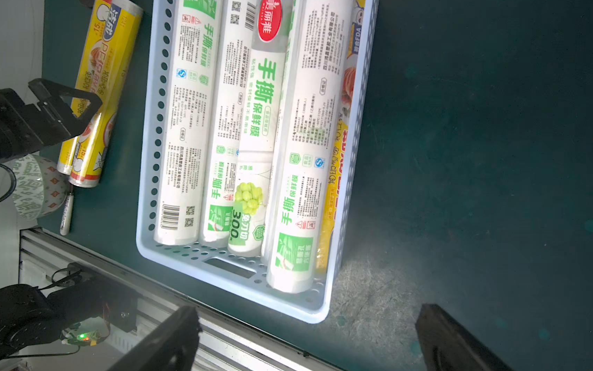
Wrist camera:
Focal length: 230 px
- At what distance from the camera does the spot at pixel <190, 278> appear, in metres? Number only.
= 0.377
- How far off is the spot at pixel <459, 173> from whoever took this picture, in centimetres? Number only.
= 23.8
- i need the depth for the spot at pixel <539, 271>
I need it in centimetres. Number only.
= 21.4
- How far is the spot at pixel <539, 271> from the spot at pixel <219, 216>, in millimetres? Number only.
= 336
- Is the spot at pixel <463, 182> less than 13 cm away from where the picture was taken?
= No.
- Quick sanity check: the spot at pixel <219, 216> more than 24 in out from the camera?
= No.
